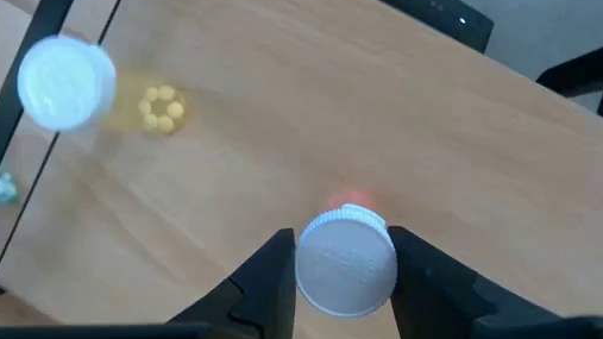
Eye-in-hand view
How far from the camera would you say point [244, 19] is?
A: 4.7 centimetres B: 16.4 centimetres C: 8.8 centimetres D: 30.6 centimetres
B
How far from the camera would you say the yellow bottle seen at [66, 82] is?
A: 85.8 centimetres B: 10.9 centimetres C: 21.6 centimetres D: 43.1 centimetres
B
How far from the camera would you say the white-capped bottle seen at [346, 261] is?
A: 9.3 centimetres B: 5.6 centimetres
A
